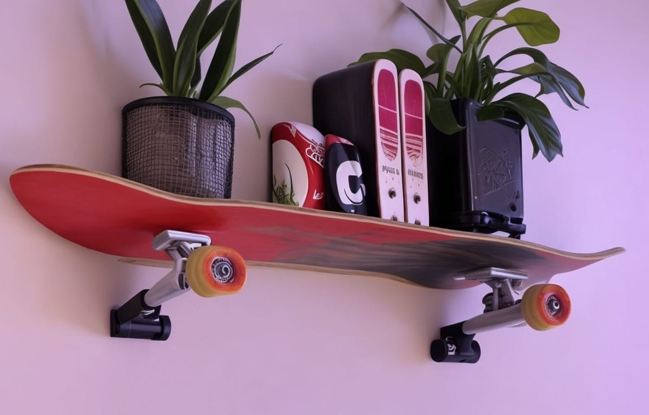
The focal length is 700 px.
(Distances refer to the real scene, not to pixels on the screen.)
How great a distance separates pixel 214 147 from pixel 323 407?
1.90ft

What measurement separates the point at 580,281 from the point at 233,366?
108cm

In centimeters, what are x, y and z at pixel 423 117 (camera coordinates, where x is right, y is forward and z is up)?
(20, 140, 18)

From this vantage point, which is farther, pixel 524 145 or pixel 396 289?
pixel 524 145

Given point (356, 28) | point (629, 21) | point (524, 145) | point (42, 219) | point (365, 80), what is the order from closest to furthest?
point (42, 219)
point (365, 80)
point (356, 28)
point (524, 145)
point (629, 21)

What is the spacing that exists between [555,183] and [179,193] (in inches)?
48.4

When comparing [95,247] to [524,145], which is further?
[524,145]

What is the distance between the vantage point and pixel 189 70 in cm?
111

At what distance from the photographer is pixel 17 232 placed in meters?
1.03

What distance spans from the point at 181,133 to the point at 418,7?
900 mm

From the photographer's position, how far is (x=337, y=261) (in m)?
1.33

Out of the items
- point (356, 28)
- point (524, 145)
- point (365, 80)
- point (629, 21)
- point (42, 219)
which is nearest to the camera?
point (42, 219)

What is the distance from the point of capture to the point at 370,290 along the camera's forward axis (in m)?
1.49

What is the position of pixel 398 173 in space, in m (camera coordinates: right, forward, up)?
(0.14, 1.33, 0.07)

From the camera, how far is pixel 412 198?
1.35 m

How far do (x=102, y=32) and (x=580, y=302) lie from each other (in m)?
1.40

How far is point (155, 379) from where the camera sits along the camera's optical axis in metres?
1.17

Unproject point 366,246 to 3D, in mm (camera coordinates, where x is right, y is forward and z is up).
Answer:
(74, 1229, -68)

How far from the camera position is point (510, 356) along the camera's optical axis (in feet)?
5.69

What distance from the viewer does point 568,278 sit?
1887 mm

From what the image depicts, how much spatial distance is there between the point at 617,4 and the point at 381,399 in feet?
5.12

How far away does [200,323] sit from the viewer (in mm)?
1240

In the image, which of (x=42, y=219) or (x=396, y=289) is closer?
(x=42, y=219)
